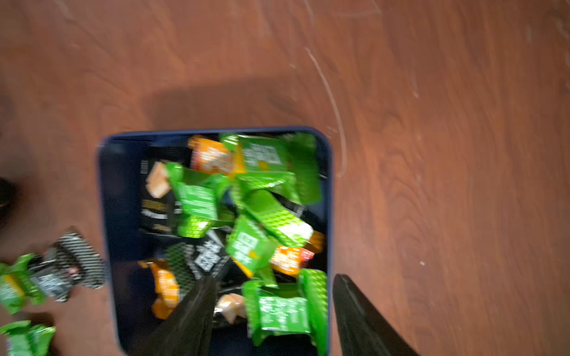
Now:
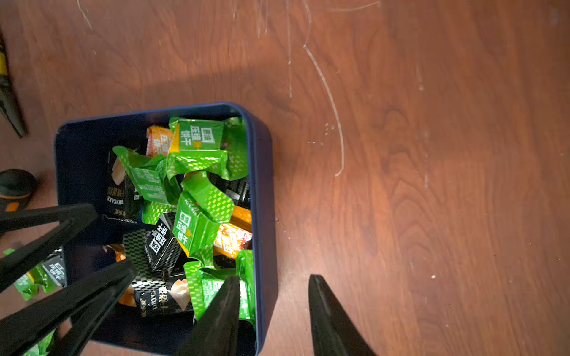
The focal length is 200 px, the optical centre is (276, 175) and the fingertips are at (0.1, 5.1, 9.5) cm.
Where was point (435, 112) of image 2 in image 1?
[427, 118]
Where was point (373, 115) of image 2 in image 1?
[372, 119]
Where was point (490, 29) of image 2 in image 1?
[476, 43]
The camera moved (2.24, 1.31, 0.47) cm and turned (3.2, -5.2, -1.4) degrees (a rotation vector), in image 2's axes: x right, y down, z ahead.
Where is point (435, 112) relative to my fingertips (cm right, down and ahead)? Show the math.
Match in image 1: (427, 118)
Lens distortion: small
With the camera's turn undone = (427, 118) rotated by (-3.2, 5.2, 1.4) degrees = (456, 130)
Shift in x = 456 - 435 = 21 px
Pixels from centre = 456 - 276 = 180 px
Depth = (focal length × move right - pixels from centre × move ahead) / shift = (200 × 2.24 - 180 × 0.47) / 21 = (448 - 84.6) / 21 = 363.4 / 21 = 17.3 cm
Right of the camera ≈ 13.8 cm
Down from the camera ≈ -5.1 cm
Offset = (right, down, depth) - fingertips = (13.8, -5.1, 17.3) - (0.1, 5.1, 9.5) = (13.7, -10.2, 7.8) cm
Between the fingers? no
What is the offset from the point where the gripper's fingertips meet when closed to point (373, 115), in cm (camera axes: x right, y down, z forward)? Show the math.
Match in image 1: (372, 119)
Lens distortion: small
With the camera's turn undone = (372, 119) rotated by (-3.2, 5.2, 1.4) degrees = (395, 131)
Shift in x = 395 - 373 = 22 px
Pixels from centre = 395 - 276 = 119 px
Depth = (focal length × move right - pixels from centre × move ahead) / shift = (200 × 2.24 - 119 × 0.47) / 22 = (448 - 55.93) / 22 = 392.07 / 22 = 17.8 cm
Right of the camera ≈ 8.6 cm
Down from the camera ≈ -5.0 cm
Offset = (right, down, depth) - fingertips = (8.6, -5.0, 17.8) - (0.1, 5.1, 9.5) = (8.5, -10.1, 8.3) cm
Between the fingers? no
